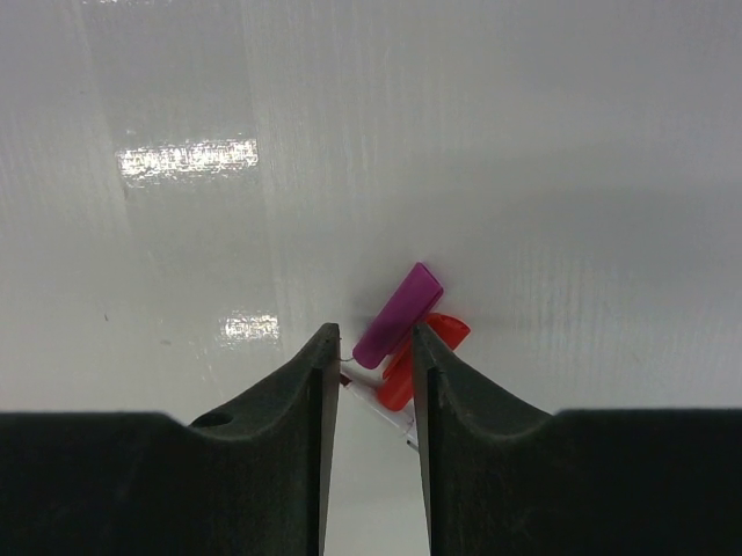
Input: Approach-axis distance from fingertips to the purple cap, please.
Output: It's 0.8cm.
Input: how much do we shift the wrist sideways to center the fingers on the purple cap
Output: Roughly 0.7cm to the right.
